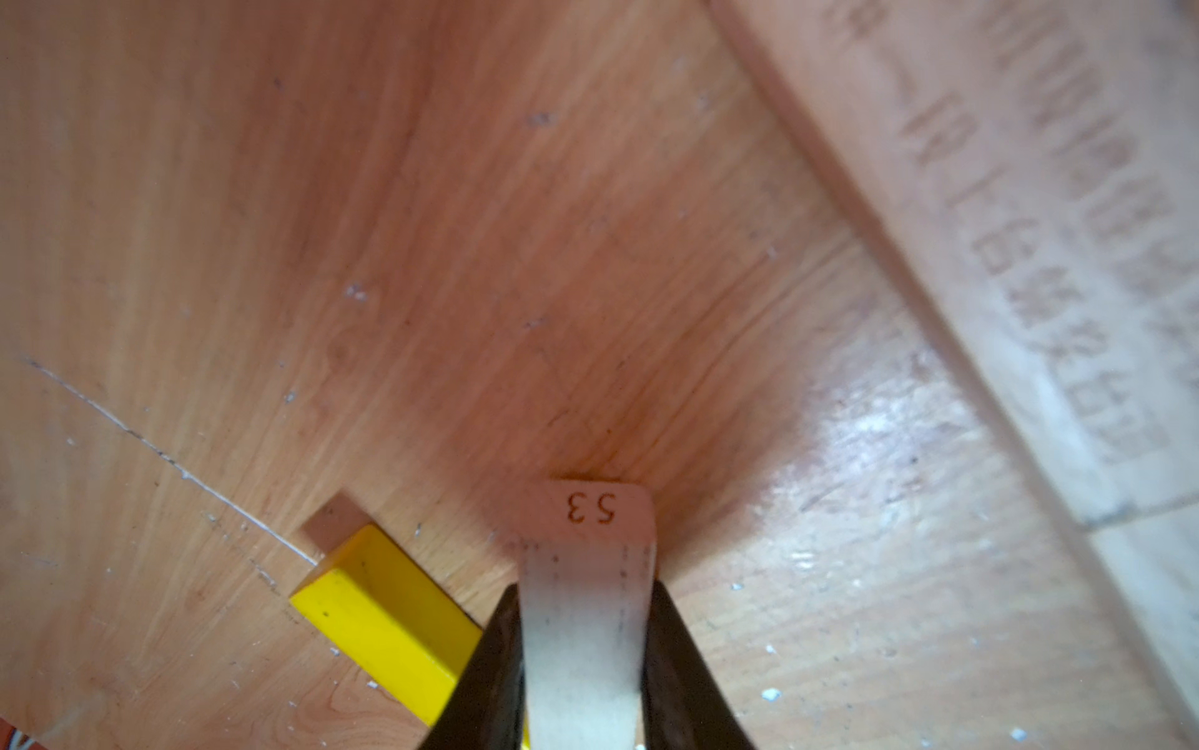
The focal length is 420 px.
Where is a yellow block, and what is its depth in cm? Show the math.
Location: (368, 597)
Opposite edges: (357, 663), (434, 583)
Apparent size = sqrt((434 - 357)^2 + (663 - 583)^2) = 111 px
True size: about 3.0 cm
Distance from the camera = focal length * true size / apparent size = 420 * 3.0 / 111 = 11.4 cm
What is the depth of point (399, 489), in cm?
10.5
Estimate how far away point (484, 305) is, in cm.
7.7
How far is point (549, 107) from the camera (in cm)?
6.1
